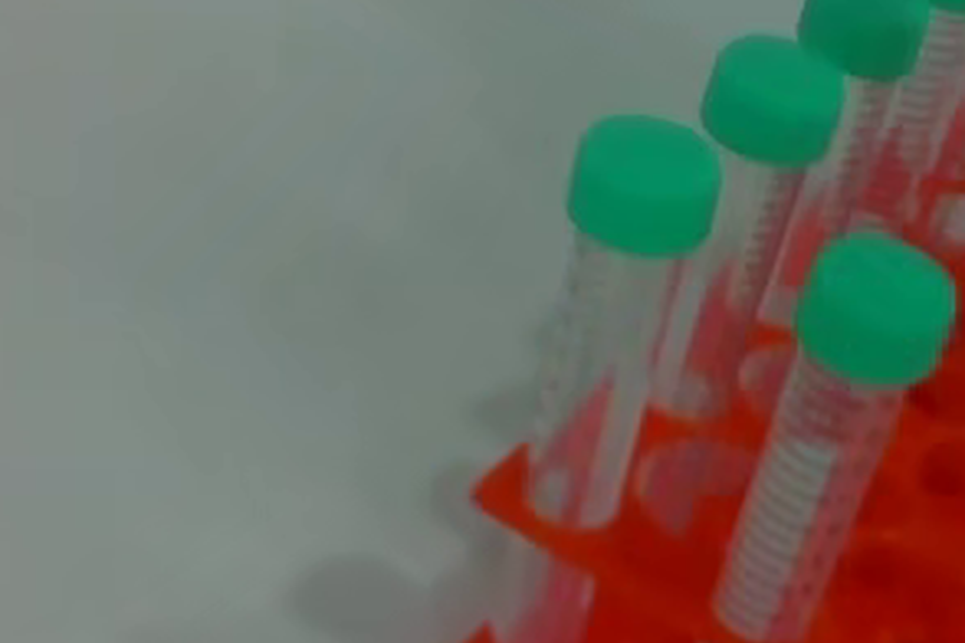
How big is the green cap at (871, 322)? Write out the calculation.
Real size ≈ 2.1 cm
Edge pixels: (849, 379), (904, 242)
Size in the image = √((904 − 849)² + (379 − 242)²) = 148 px
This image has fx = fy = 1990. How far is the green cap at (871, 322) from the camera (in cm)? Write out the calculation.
Distance = focal length × real size ÷ size in the image = 1990 × 2.1 ÷ 148 = 28.2 cm
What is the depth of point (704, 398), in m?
0.332
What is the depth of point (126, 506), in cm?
35.6
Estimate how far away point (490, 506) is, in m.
0.306
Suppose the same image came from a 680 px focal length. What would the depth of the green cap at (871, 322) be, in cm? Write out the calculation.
Distance = focal length × real size ÷ size in the image = 680 × 2.1 ÷ 148 = 9.6 cm
